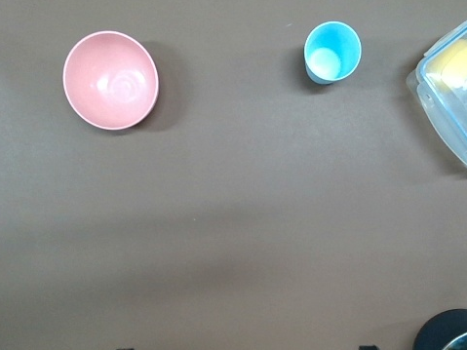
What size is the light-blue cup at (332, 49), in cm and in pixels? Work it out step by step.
Actual size ≈ 8.9 cm
Opposite edges: (332, 21), (332, 82)
Size in the image = 82 - 21 = 61 px
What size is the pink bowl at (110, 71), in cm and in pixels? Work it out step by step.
Actual size ≈ 13.6 cm
Opposite edges: (111, 31), (111, 129)
Size in the image = 129 - 31 = 98 px
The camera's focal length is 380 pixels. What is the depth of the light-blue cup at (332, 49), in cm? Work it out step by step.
Depth = focal length * actual size / size in the image = 380 * 8.9 / 61 = 55.4 cm
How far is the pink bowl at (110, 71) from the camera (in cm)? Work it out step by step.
Depth = focal length * actual size / size in the image = 380 * 13.6 / 98 = 52.7 cm
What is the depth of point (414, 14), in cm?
57.1
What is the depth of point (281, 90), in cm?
58.6
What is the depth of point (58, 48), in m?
0.573
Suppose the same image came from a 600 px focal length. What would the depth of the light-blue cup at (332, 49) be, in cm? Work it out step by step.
Depth = focal length * actual size / size in the image = 600 * 8.9 / 61 = 87.5 cm
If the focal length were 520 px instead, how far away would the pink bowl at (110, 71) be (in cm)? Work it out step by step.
Depth = focal length * actual size / size in the image = 520 * 13.6 / 98 = 72.2 cm
